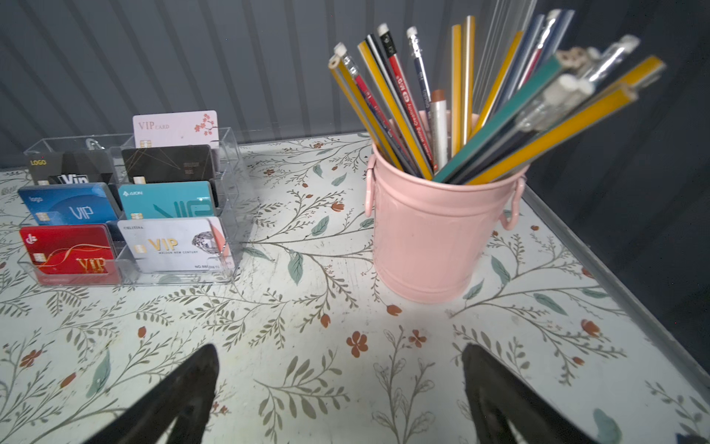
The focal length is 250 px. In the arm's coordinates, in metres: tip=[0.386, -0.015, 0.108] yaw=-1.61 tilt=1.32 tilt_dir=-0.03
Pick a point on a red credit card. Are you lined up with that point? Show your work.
Red credit card: pixel (70, 252)
Where the gripper would land, going straight down: (346, 424)
Offset right in the image ≈ -0.258 m
Offset up in the image ≈ 0.121 m
Image right, in the arm's axes = (cos(yaw), sin(yaw)) = (cos(-1.61), sin(-1.61)) = (-0.039, -0.999)
Image up, in the arm's axes = (-sin(yaw), cos(yaw)) = (0.999, -0.039)
Move = offset right × image right + offset up × image up = -0.258 × (-0.039, -0.999) + 0.121 × (0.999, -0.039) = (0.131, 0.253) m
Target = tip + move = (0.386, -0.015) + (0.131, 0.253) = (0.517, 0.238) m
Length of the move = √(0.131² + 0.253²) = 0.285 m
Lined up (within 0.02 m)? 0.285 ≥ 0.02, so no
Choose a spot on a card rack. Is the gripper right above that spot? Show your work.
Card rack: pixel (127, 278)
Where the gripper would land, going straight down: (346, 424)
Offset right in the image ≈ -0.209 m
Offset up in the image ≈ 0.109 m
Image right, in the arm's axes = (cos(yaw), sin(yaw)) = (cos(-1.61), sin(-1.61)) = (-0.039, -0.999)
Image up, in the arm's axes = (-sin(yaw), cos(yaw)) = (0.999, -0.039)
Move = offset right × image right + offset up × image up = -0.209 × (-0.039, -0.999) + 0.109 × (0.999, -0.039) = (0.117, 0.205) m
Target = tip + move = (0.386, -0.015) + (0.117, 0.205) = (0.503, 0.190) m
Length of the move = √(0.117² + 0.205²) = 0.236 m
Lined up (within 0.02 m)? 0.236 ≥ 0.02, so no
